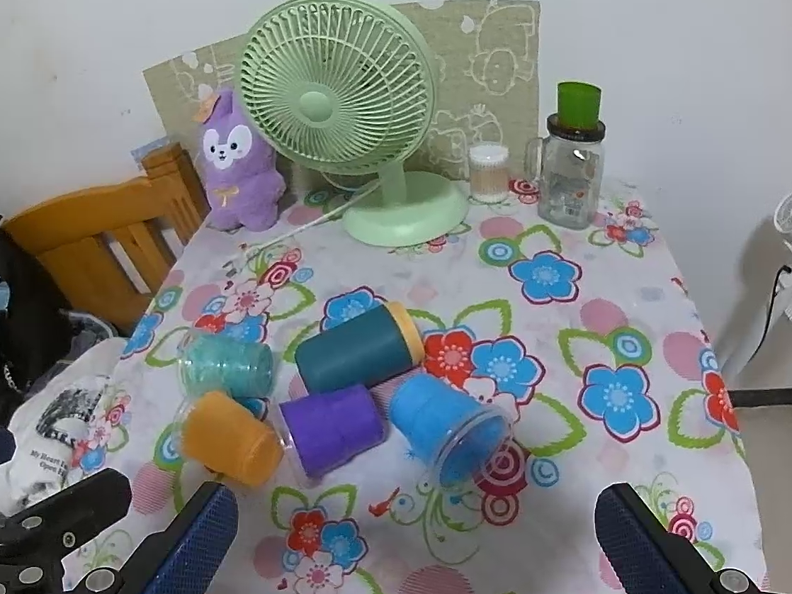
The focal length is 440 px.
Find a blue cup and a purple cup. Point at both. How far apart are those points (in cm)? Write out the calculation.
Blue cup: at (447, 428), depth ≈ 30.3 cm
Purple cup: at (334, 428), depth ≈ 32.9 cm
Gap across the image ≈ 8.5 cm
Depth gap = 32.9 − 30.3 = 2.6 cm
Total distance = √(gap across the image² + depth gap²) = √(8.5² + 2.6²) = 8.9 cm
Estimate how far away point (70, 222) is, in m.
0.675
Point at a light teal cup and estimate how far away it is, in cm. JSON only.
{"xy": [227, 363], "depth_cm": 38.4}
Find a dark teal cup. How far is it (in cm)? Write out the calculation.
Position in the image: (358, 353)
Opposite edges: (303, 381), (415, 327)
Apparent size = √((415 − 303)² + (381 − 327)²) = 124 px
Actual size ≈ 11.0 cm
Depth = focal length × actual size ÷ apparent size = 440 × 11.0 ÷ 124 = 39.0 cm
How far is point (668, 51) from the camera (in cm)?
42.0
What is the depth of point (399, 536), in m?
0.324
